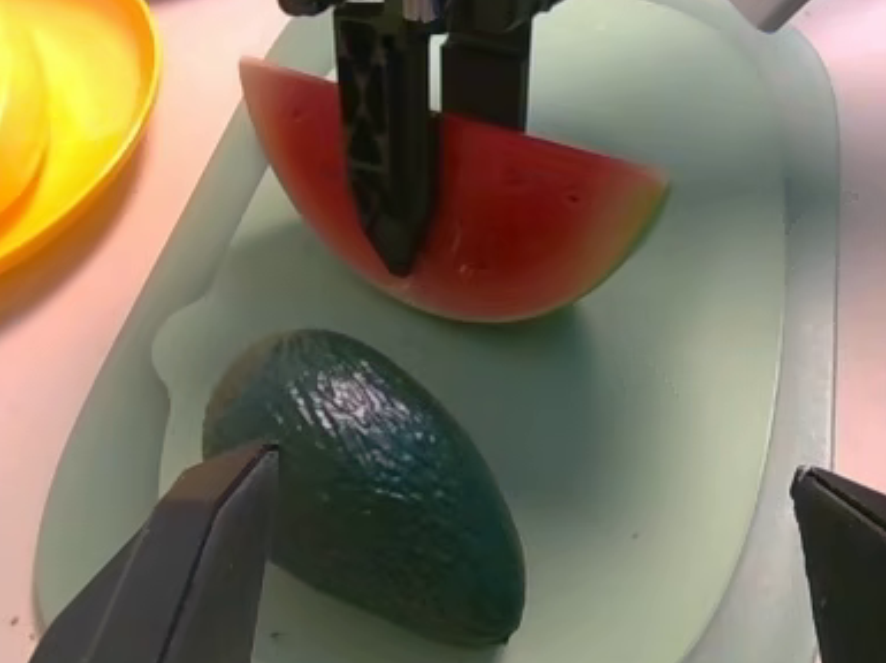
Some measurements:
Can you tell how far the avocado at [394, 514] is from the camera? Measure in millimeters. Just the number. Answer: 188
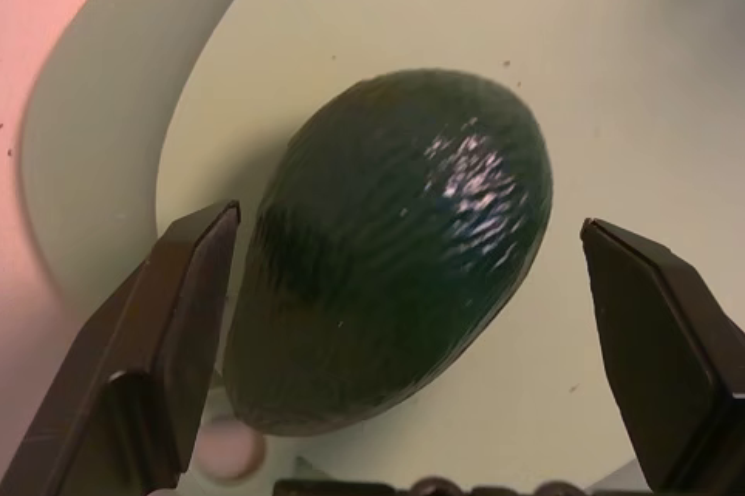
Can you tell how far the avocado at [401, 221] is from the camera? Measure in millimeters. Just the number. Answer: 112
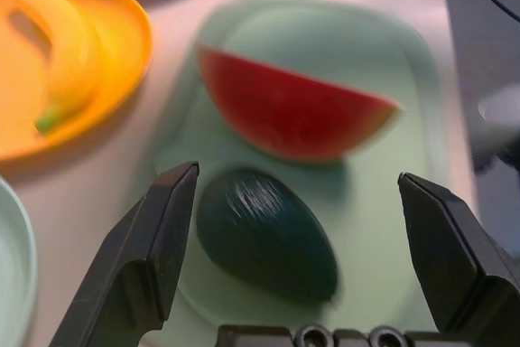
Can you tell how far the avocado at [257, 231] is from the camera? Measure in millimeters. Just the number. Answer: 161
